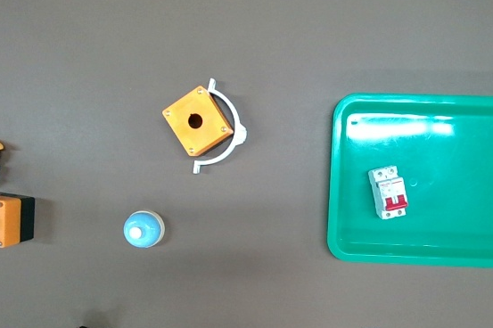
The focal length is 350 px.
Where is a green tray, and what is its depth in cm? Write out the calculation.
Position in the image: (471, 156)
Opposite edges: (438, 264), (445, 95)
Apparent size = sqrt((445 - 438)^2 + (264 - 95)^2) = 169 px
Real size ≈ 26.2 cm
Depth = focal length * real size / apparent size = 350 * 26.2 / 169 = 54.3 cm
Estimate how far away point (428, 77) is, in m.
0.536
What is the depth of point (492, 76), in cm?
53.0
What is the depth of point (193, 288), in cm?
60.9
